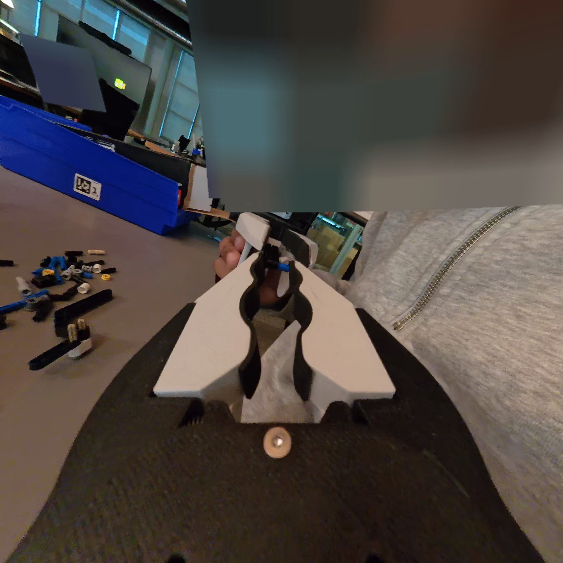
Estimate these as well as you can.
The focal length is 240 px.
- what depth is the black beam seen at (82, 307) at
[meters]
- Estimated at 0.199 meters.
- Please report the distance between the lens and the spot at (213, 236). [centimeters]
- I'd estimate 59.4 centimeters.
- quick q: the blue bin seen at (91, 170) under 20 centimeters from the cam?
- No.
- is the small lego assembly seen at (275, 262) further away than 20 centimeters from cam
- No.
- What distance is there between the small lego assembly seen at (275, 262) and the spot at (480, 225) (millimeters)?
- Close to 141 millimeters.
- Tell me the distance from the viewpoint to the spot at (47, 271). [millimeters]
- 217 millimeters.
